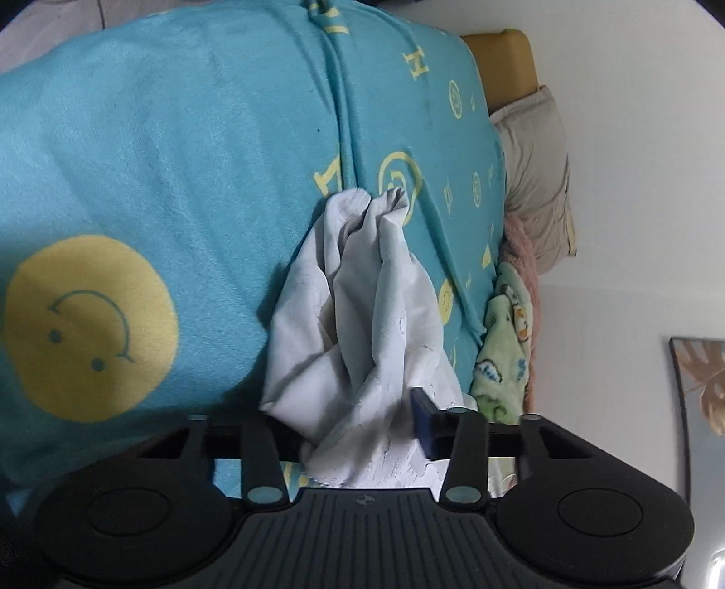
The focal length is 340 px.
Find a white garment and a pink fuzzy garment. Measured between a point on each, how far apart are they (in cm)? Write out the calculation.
White garment: pixel (356, 336), depth ≈ 16.1 cm
Pink fuzzy garment: pixel (517, 248), depth ≈ 97.6 cm
Difference across the image ≈ 53.1 cm
Depth difference = 97.6 - 16.1 = 81.5 cm
Distance = √(difference across the image² + depth difference²) = √(53.1² + 81.5²) = 97.3 cm
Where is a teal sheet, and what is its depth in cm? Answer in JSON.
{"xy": [172, 152], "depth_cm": 12.0}
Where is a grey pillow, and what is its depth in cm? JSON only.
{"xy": [529, 127], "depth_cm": 81.5}
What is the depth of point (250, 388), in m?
0.16
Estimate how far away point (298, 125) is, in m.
0.19
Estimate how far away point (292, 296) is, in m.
0.17
